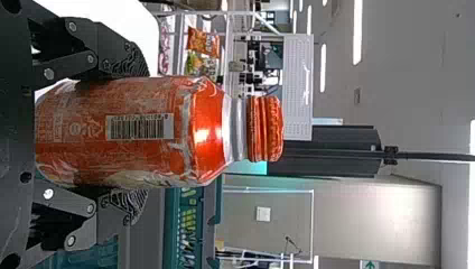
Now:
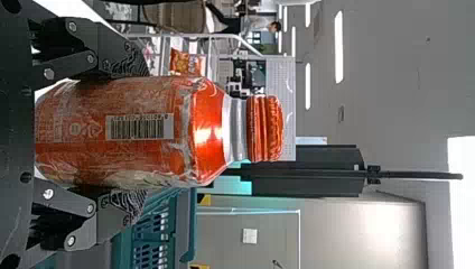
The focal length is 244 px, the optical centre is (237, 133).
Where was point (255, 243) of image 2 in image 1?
[269, 221]
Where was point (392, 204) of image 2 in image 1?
[408, 187]
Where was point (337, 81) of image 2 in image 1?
[355, 62]
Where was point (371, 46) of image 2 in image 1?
[393, 24]
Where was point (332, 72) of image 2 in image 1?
[349, 53]
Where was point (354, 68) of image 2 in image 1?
[373, 48]
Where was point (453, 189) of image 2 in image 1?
[472, 173]
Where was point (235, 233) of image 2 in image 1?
[249, 211]
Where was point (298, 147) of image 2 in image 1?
[315, 127]
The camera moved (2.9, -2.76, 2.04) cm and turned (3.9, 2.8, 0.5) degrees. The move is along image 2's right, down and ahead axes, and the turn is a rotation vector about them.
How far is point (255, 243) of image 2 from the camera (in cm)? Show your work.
Match in image 1: (269, 221)
Lens distortion: small
With the camera's turn undone = (269, 221) rotated by (-3.9, -2.8, -0.5) degrees = (258, 239)
Shift in y = 239 − 243 = -4 px, too small to triangulate
Depth by eye ≈ 220.0 cm
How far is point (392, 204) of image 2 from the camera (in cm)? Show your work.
Match in image 1: (408, 187)
Lens distortion: small
With the camera's turn undone = (408, 187) rotated by (-3.9, -2.8, -0.5) degrees = (394, 201)
Shift in y = 201 − 204 = -3 px, too small to triangulate
Depth by eye ≈ 215.2 cm
